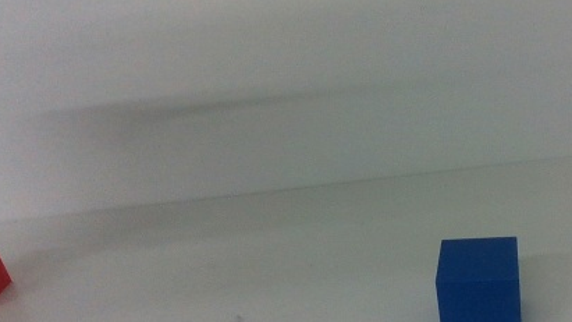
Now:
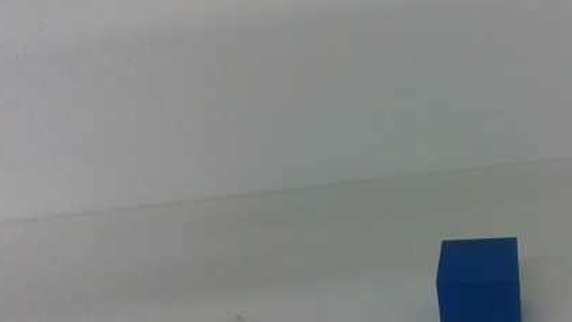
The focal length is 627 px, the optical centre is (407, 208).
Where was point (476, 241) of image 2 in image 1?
[476, 241]
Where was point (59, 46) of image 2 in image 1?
[57, 45]
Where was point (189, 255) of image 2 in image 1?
[189, 255]
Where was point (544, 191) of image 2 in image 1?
[544, 190]
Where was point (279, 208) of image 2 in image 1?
[278, 207]
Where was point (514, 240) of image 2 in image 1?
[513, 239]
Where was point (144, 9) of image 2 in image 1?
[142, 7]
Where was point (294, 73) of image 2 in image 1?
[293, 72]
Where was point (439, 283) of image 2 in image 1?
[438, 283]
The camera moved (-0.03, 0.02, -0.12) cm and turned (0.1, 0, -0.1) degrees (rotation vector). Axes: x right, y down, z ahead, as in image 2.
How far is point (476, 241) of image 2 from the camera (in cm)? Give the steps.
Same point in image 1: (476, 241)
Lens distortion: small
With the camera's turn undone = (476, 241) rotated by (-0.1, 0, 0.1) degrees = (476, 242)
Disparity in y = 242 − 241 = 1 px, too small to triangulate
Estimated depth ≈ 40.9 cm
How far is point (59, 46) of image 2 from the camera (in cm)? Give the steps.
Same point in image 1: (57, 45)
Lens distortion: small
With the camera's turn undone = (57, 45) rotated by (-0.1, 0, 0.1) degrees = (57, 46)
Disparity in x = 57 − 59 = -2 px, too small to triangulate
Estimated depth ≈ 57.3 cm
